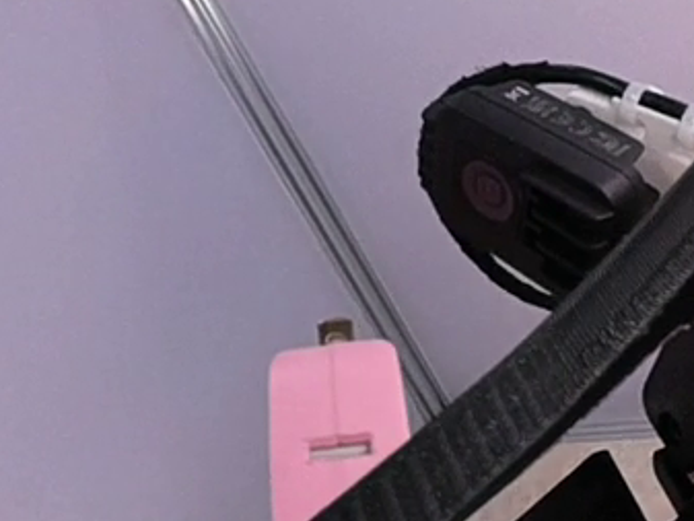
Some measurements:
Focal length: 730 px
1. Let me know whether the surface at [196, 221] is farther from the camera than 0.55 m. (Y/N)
Y
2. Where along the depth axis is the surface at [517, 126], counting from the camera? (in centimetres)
about 14.5 cm
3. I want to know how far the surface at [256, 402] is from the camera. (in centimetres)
about 77.5 cm
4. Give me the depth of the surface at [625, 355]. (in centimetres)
about 7.4 cm
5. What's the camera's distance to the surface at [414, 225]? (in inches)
about 33.7 in
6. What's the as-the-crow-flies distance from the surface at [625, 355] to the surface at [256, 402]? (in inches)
about 28.6 in
